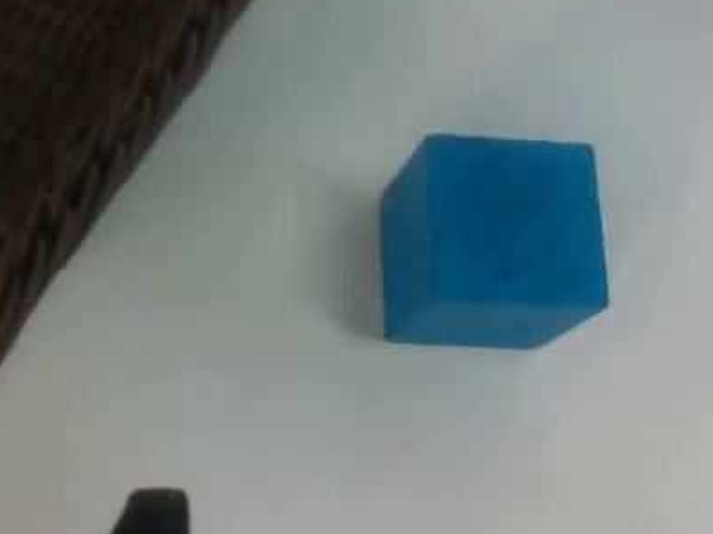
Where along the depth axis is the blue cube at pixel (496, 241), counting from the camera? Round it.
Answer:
The blue cube at pixel (496, 241) sits about 30 cm away.
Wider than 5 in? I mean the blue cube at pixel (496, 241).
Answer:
no
